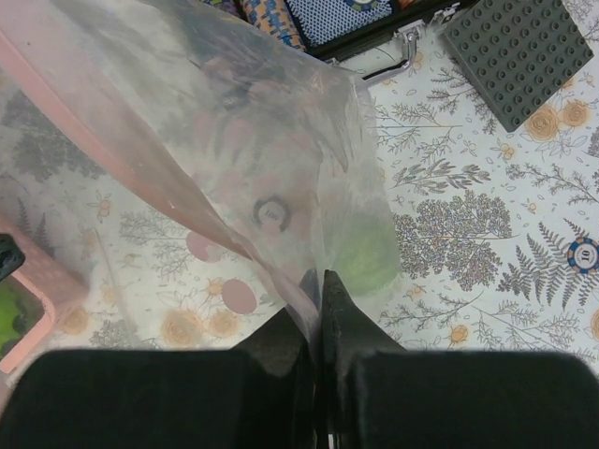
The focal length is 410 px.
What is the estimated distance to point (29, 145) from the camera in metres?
0.410

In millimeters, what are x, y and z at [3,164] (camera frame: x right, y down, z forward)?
(-288, -59, 409)

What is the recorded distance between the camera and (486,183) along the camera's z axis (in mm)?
427

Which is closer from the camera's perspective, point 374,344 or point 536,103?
point 374,344

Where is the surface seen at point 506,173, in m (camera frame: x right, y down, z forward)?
(0.226, -0.056, 0.428)

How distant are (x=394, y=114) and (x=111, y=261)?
0.325 metres

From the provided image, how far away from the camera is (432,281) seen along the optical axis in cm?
42.4

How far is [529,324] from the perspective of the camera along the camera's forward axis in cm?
42.8

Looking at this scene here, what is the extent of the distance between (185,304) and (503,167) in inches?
14.38

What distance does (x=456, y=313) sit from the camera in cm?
42.5

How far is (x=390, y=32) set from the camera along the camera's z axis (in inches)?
15.22

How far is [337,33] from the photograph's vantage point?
0.394m

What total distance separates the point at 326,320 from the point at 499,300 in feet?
1.297

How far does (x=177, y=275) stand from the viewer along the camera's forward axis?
0.414 m

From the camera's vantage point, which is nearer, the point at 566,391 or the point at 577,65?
the point at 566,391

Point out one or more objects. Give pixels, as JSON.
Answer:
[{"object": "zip-top bag", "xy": [204, 112]}]

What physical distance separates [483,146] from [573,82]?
129 mm
